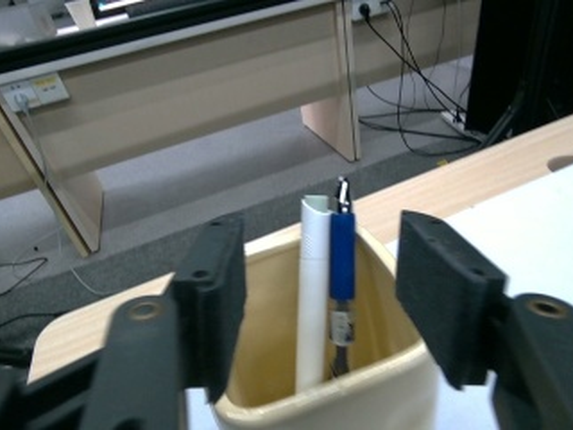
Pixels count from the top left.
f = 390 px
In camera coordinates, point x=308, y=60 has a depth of 59.6 in.
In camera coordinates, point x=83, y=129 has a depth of 55.6 in.
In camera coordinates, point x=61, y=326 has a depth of 14.0 in.
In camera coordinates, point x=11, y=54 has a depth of 31.5 in.
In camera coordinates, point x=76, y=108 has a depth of 53.7 in.
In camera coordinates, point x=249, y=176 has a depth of 76.0 in.
